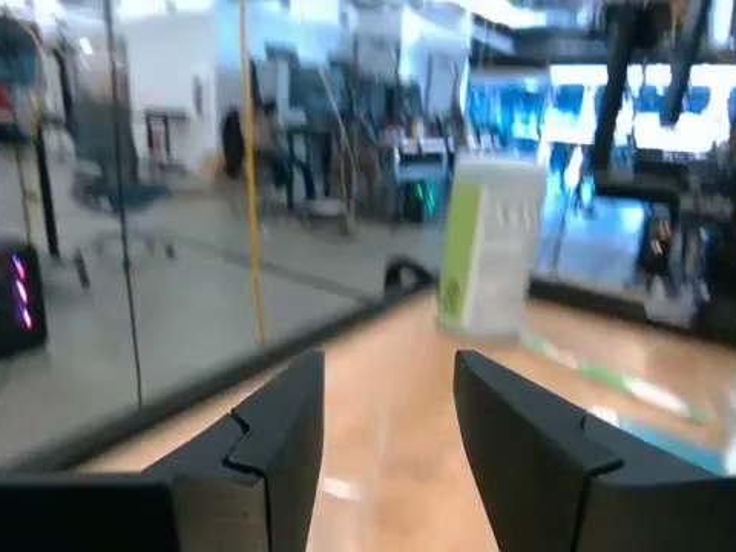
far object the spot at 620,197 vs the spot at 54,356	spot at 54,356
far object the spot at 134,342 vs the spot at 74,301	spot at 74,301
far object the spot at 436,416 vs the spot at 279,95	spot at 279,95
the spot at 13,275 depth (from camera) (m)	2.0
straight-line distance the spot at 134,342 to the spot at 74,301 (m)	0.7
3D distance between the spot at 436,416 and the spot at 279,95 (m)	4.7
